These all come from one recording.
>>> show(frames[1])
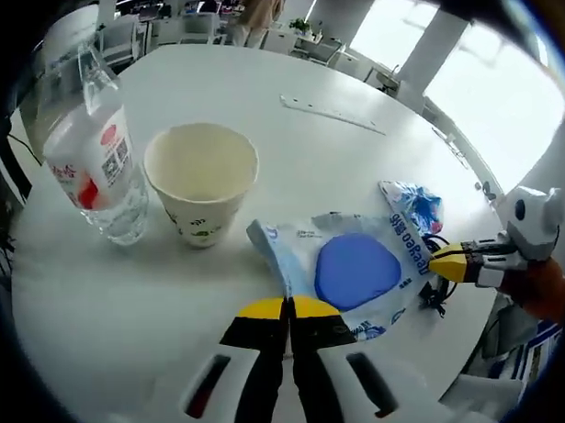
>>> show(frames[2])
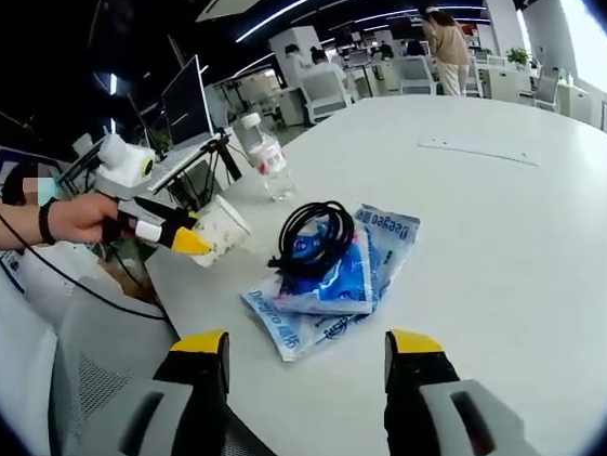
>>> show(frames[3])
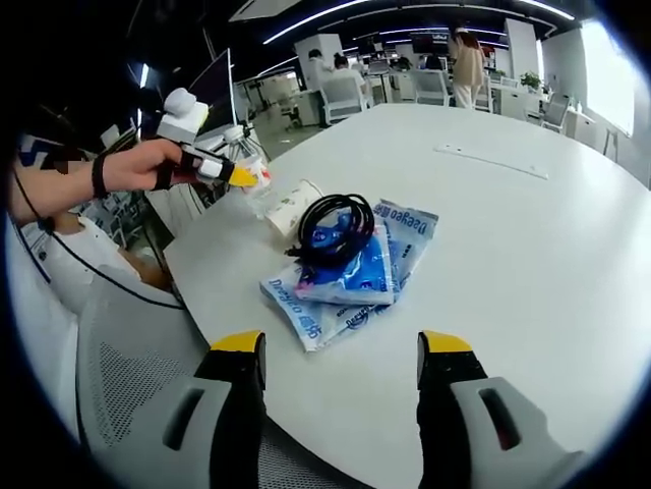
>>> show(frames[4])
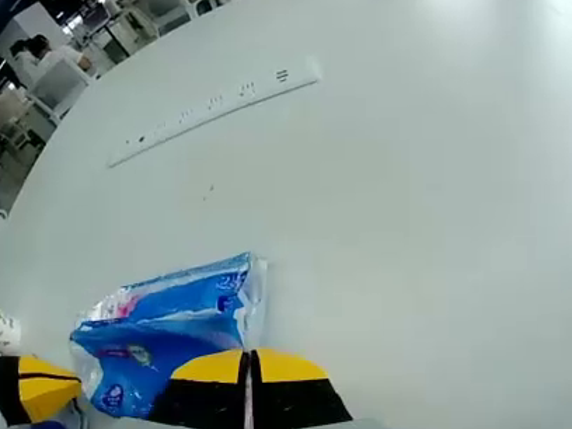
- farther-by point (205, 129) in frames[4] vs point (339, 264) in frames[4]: 0.137 metres.
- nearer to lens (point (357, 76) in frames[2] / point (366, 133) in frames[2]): Point (366, 133) in frames[2].
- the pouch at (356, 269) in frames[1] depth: 0.161 metres.
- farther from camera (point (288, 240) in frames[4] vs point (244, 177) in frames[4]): Point (244, 177) in frames[4].
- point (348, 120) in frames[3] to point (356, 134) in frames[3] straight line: 0.245 metres.
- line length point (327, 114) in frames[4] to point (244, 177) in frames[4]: 0.093 metres.
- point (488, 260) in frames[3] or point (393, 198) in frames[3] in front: Point (488, 260) in frames[3].
